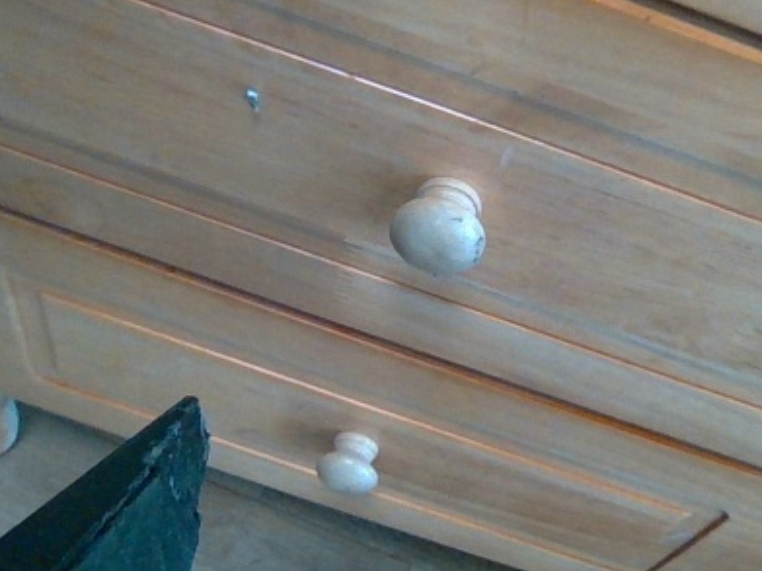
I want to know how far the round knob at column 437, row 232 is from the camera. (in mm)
The z-distance from the camera to the round knob at column 437, row 232 is 195 mm.
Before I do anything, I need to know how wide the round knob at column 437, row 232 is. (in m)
A grasp on the round knob at column 437, row 232 requires a jaw opening of about 0.024 m.
